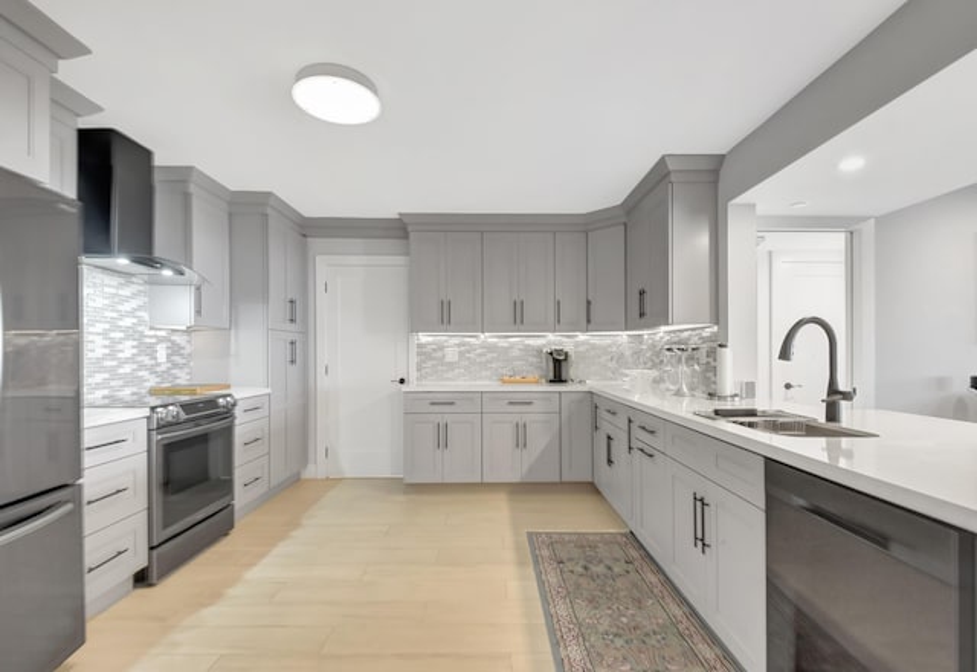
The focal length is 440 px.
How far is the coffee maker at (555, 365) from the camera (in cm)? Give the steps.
Edges: (557, 347), (557, 383)
True span: about 35.6 cm
Apparent span = 383 - 347 = 36 px
Depth = focal length * true span / apparent span = 440 * 35.6 / 36 = 435.1 cm
